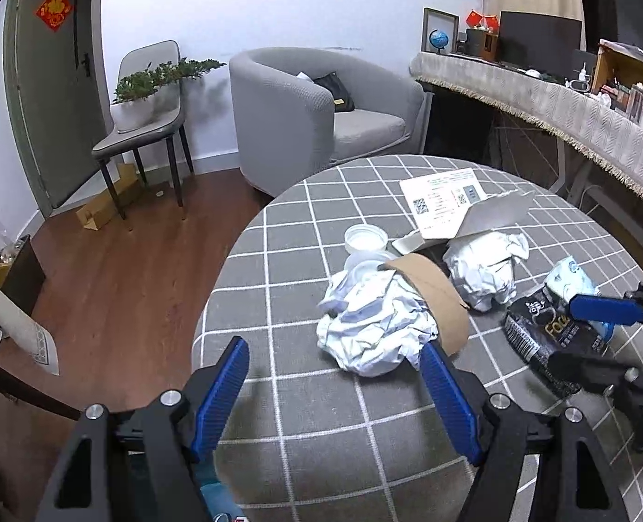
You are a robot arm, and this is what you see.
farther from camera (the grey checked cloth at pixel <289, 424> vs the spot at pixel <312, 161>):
spot at pixel <312, 161>
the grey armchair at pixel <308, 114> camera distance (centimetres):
72.3
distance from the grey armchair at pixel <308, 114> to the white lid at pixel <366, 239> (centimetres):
65.4
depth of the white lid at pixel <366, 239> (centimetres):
20.7
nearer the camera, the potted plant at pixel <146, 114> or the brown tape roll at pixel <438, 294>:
brown tape roll
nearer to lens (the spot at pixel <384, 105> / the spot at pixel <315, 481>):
spot at pixel <315, 481>
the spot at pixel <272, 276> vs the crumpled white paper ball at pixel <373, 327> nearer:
crumpled white paper ball at pixel <373, 327>
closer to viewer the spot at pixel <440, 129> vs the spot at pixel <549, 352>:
spot at pixel <549, 352>
